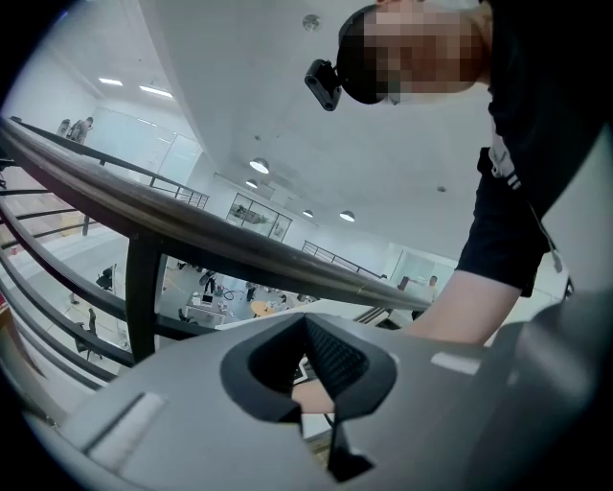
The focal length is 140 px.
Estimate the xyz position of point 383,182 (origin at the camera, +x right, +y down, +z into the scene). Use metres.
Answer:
(2.065, -1.655, 3.379)

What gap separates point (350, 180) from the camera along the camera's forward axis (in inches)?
159.88

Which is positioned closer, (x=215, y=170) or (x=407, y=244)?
(x=407, y=244)

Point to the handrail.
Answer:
(240, 245)

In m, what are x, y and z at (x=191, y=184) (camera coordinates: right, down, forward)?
(-3.397, -1.819, 3.496)

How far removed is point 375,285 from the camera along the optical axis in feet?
1.132

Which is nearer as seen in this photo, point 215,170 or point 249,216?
point 215,170

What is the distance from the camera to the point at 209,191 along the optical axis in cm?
557.1

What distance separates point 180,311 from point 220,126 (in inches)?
171.79

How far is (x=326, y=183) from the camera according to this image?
4854mm

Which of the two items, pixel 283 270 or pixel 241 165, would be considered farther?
pixel 241 165

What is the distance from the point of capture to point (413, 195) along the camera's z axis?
10.510 ft

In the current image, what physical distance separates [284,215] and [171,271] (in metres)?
5.792

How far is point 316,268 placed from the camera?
0.787 ft

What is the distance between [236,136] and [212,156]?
3.481ft

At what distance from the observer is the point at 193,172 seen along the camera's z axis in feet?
10.773

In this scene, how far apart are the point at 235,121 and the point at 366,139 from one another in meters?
3.459

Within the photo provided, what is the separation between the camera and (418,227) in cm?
372.4
